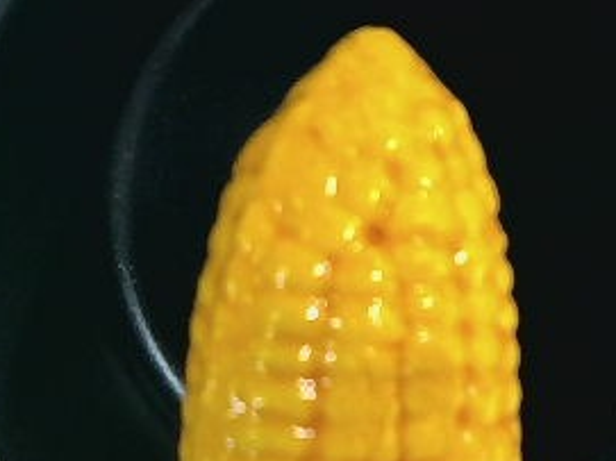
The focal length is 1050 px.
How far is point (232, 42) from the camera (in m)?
0.28
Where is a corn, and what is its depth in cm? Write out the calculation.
Pixel: (351, 409)
Edges: (188, 345), (518, 355)
Size in pixels = √((518 - 188)² + (355 - 345)²) = 330 px
Real size ≈ 4.2 cm
Distance = focal length · real size / size in pixels = 1050 · 4.2 / 330 = 13.4 cm
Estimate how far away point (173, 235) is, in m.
0.28
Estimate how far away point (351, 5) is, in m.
0.27
